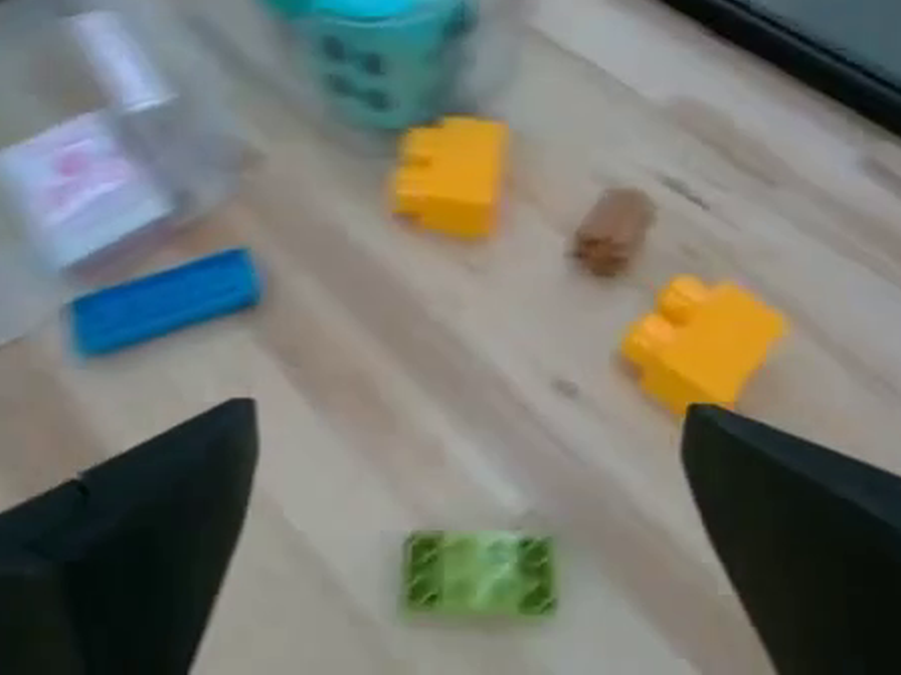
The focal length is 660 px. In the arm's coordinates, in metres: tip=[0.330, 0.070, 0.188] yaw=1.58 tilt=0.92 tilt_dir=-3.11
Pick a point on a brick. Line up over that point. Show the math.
Brick: pixel (477, 569)
Where the gripper would land: (444, 598)
Offset right in the image ≈ 0.014 m
Offset up in the image ≈ 0.012 m
Image right, in the arm's axes = (cos(yaw), sin(yaw)) = (cos(1.58), sin(1.58)) = (-0.009, 1.000)
Image up, in the arm's axes = (-sin(yaw), cos(yaw)) = (-1.000, -0.009)
Move = offset right · image right + offset up · image up = 0.014 · (-0.009, 1.000) + 0.012 · (-1.000, -0.009) = (-0.012, 0.014) m
New position = tip + move = (0.330, 0.070) + (-0.012, 0.014) = (0.318, 0.084) m
Distance to move = √((-0.012)² + 0.014²) = 0.018 m
Lined up to begin with (within 0.02 m)? 0.018 < 0.02, so yes
